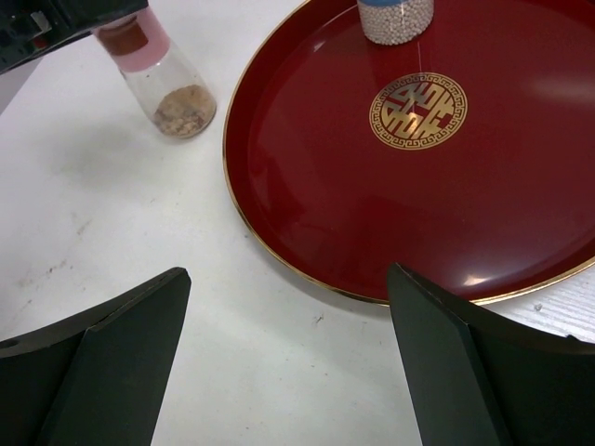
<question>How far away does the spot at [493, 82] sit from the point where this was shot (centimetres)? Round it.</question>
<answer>~26 centimetres</answer>
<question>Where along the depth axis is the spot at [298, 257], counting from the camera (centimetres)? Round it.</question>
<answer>~25 centimetres</answer>
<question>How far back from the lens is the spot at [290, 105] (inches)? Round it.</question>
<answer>~13 inches</answer>
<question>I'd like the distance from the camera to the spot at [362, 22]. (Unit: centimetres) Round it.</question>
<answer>~31 centimetres</answer>
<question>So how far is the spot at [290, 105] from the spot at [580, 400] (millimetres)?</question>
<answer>~300 millimetres</answer>
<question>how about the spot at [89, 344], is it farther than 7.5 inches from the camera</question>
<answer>No</answer>
